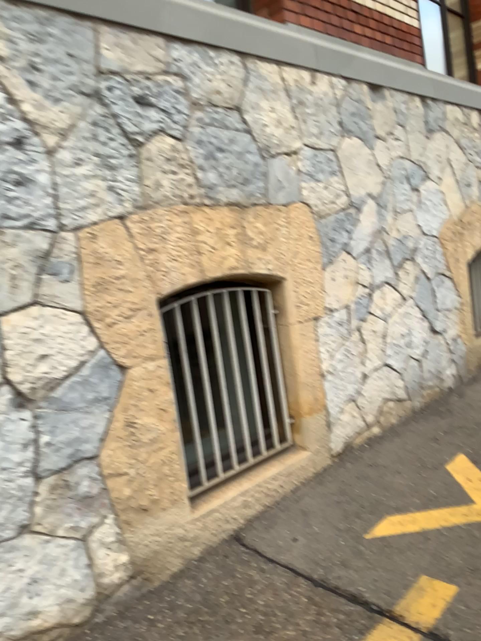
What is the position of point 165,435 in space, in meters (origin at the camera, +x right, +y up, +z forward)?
(-0.32, -0.54, 2.31)

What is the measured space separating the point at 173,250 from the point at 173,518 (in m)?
1.19

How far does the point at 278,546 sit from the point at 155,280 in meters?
1.30

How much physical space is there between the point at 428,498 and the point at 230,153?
1969 mm

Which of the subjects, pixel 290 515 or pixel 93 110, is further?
pixel 290 515

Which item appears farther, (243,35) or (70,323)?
(243,35)

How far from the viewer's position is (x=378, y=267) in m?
3.57

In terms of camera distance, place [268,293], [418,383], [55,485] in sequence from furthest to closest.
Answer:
[418,383] > [268,293] > [55,485]

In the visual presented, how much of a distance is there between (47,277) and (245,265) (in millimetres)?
1063

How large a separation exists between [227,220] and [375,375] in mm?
1580

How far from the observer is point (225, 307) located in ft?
8.91

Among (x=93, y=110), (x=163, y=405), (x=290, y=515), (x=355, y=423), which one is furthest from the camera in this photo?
(x=355, y=423)

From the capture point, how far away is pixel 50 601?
192 cm

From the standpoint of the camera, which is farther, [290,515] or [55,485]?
[290,515]

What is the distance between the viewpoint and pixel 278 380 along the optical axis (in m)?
3.01

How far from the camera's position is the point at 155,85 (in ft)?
7.68

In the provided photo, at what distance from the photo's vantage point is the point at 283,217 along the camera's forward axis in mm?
2904

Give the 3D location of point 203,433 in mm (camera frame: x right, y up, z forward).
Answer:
(-179, -587, 2582)

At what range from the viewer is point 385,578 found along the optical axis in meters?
2.05

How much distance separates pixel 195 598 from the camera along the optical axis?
6.85 feet

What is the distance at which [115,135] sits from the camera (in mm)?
2195

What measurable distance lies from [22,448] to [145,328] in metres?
0.68

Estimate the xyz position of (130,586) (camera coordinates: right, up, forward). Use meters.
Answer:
(-0.45, -1.12, 2.17)
